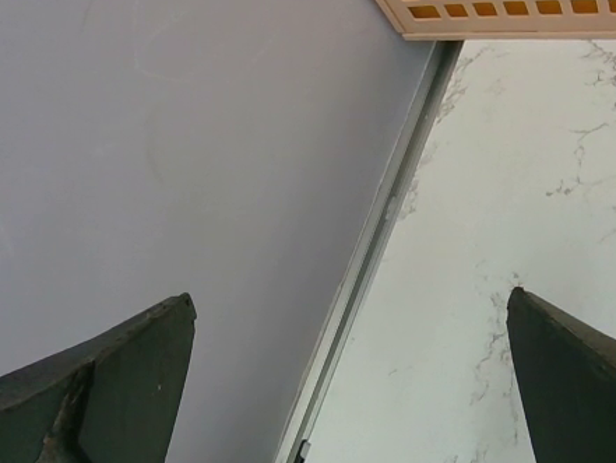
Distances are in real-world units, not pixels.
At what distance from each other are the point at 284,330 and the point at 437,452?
138mm

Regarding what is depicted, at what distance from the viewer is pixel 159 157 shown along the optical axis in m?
0.289

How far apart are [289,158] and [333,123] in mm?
45

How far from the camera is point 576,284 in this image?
28.2 centimetres

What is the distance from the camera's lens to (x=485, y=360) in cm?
29.8

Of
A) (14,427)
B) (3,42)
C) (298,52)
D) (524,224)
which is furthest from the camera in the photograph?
(298,52)

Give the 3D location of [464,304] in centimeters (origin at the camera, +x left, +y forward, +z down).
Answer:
(-9.2, 31.5, 4.3)

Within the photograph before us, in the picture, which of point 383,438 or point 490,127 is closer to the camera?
point 383,438

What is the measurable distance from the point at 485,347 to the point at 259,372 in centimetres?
15.7

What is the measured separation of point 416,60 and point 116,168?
25.6 cm

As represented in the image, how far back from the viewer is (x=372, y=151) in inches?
16.37

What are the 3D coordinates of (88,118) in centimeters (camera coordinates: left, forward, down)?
(9.9, 25.7, -5.1)

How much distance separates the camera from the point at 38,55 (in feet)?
0.776

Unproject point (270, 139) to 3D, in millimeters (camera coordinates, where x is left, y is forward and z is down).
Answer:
(23, 340, -56)

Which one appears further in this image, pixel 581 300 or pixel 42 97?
pixel 581 300

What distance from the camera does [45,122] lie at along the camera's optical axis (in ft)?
0.801

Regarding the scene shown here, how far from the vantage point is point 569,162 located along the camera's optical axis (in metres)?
0.305

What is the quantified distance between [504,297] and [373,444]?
11.6cm

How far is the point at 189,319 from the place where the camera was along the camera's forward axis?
14.9cm

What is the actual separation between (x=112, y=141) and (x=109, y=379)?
0.189 meters

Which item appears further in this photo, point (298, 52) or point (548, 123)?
point (298, 52)

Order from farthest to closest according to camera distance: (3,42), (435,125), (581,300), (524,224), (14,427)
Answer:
(435,125)
(524,224)
(581,300)
(3,42)
(14,427)

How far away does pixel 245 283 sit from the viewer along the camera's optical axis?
351 millimetres
